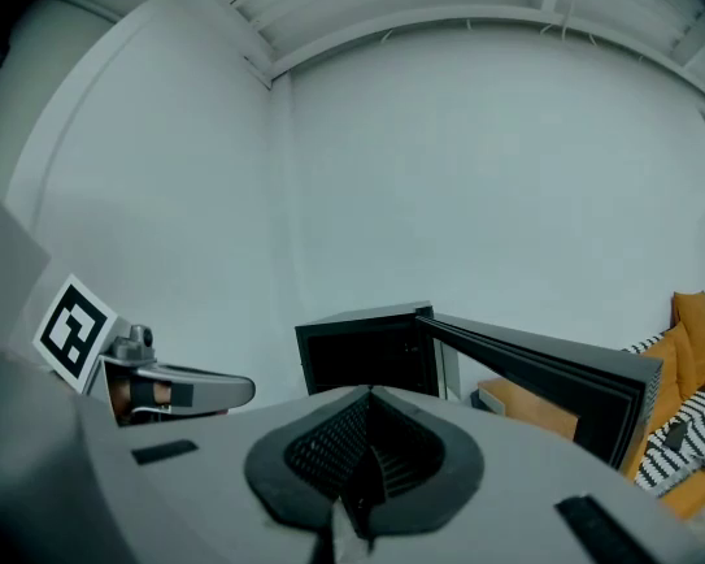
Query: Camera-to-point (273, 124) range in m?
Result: approximately 1.047m
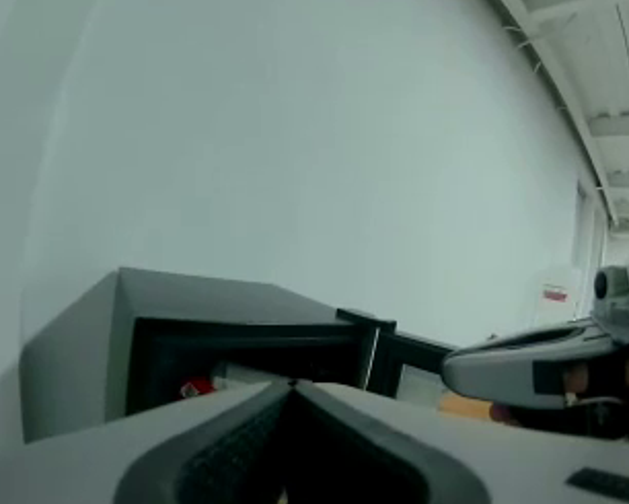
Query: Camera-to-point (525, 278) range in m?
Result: approximately 1.896m
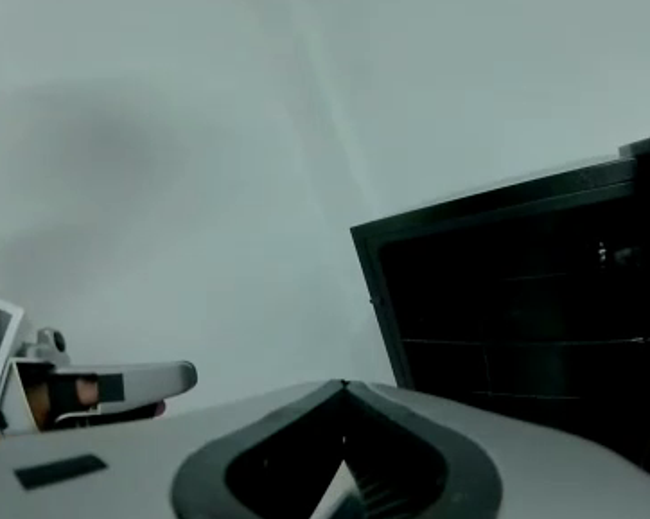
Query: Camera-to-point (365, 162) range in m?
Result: approximately 0.712m
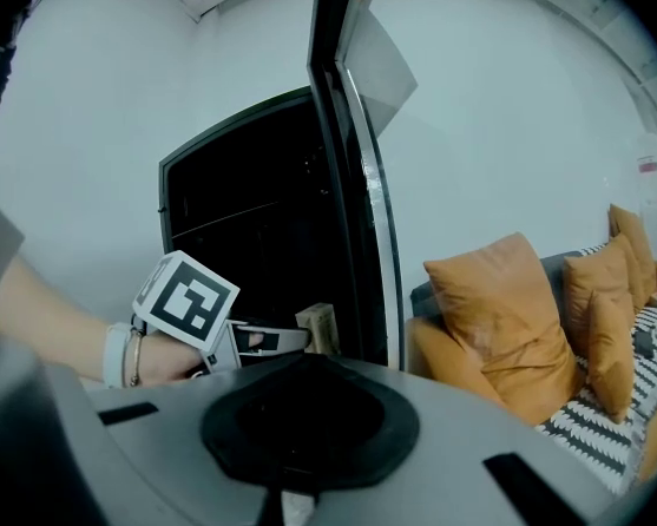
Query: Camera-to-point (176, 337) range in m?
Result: approximately 0.109m
